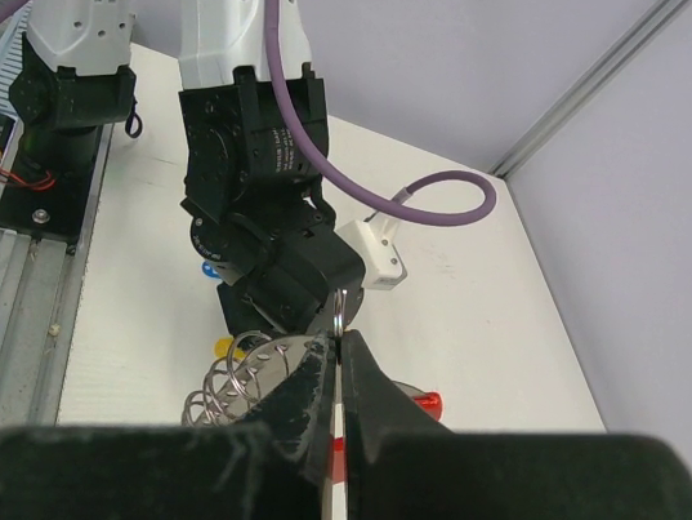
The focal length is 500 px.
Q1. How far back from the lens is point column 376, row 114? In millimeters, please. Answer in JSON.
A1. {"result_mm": 910}

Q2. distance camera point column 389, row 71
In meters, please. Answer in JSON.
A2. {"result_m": 0.842}

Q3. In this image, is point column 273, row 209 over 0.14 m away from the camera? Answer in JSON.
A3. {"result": true}

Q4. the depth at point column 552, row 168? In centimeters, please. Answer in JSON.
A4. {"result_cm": 94.4}

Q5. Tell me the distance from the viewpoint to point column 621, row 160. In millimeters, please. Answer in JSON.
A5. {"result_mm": 821}

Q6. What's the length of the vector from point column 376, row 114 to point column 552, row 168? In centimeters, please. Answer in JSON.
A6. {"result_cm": 34.4}

